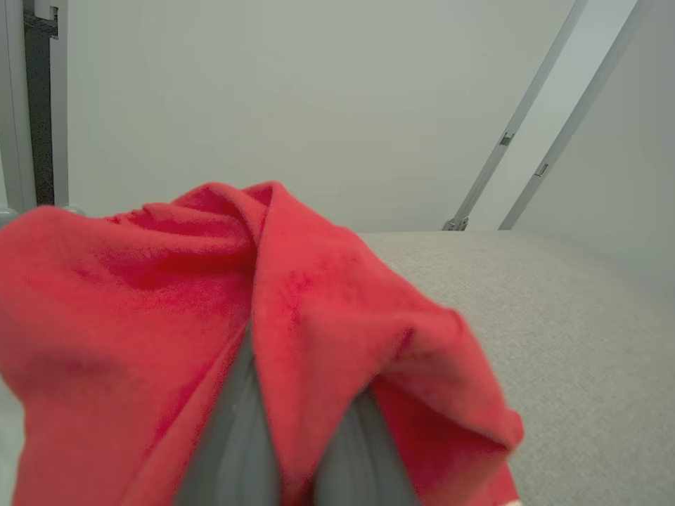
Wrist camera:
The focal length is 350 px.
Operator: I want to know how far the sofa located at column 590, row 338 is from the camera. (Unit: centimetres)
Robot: Around 36.2 centimetres.
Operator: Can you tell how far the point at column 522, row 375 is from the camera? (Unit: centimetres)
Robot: Around 28.0 centimetres.
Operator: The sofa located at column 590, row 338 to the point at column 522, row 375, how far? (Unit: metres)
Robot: Around 0.136 metres.
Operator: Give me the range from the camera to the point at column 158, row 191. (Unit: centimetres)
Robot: Around 53.8 centimetres.
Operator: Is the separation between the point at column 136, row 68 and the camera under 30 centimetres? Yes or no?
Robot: No.
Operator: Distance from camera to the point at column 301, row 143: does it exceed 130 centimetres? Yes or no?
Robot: No.
